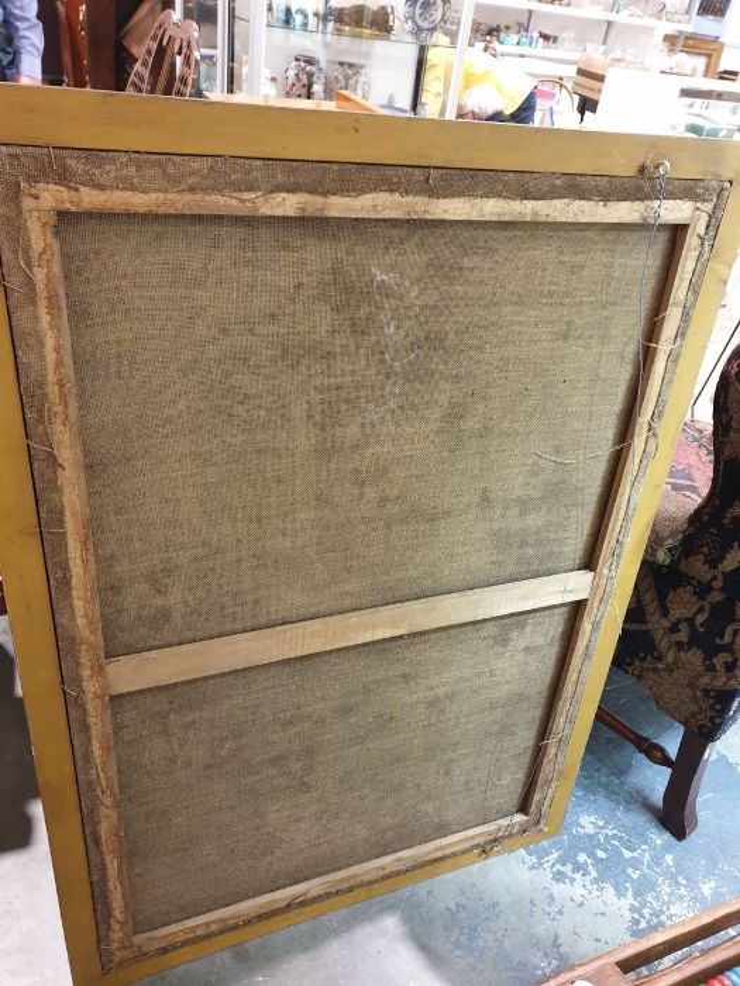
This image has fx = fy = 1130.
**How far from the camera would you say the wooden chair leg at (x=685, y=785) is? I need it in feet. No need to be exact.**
The depth is 7 feet.

